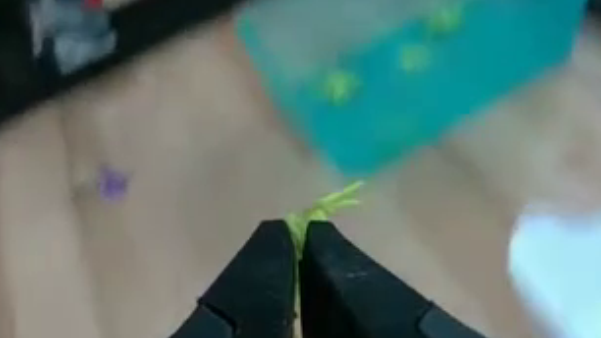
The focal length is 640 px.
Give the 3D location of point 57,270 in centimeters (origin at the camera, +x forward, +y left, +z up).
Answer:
(38.3, 15.0, -6.2)

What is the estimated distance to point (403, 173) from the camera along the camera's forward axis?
36.8cm

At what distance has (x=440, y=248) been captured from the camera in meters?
0.33

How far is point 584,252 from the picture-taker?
253 mm

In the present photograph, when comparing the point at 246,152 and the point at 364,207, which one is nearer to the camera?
the point at 364,207

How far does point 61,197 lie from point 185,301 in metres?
0.14

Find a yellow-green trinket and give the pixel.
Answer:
(319, 215)

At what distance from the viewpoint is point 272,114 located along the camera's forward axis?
1.421 feet

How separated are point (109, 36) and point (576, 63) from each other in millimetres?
353

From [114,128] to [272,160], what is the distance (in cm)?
14.1

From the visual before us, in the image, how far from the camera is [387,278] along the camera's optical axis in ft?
0.28

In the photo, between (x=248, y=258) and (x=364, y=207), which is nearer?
(x=248, y=258)

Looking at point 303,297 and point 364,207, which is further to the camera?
point 364,207

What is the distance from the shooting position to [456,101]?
0.37m

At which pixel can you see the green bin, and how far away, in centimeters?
(427,26), 45.3 centimeters

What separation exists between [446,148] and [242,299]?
0.31 metres

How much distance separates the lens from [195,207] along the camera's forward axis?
39.0 cm

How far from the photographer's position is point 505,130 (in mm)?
370

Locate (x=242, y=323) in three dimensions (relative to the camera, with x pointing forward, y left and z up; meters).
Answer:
(0.070, 0.006, -0.017)
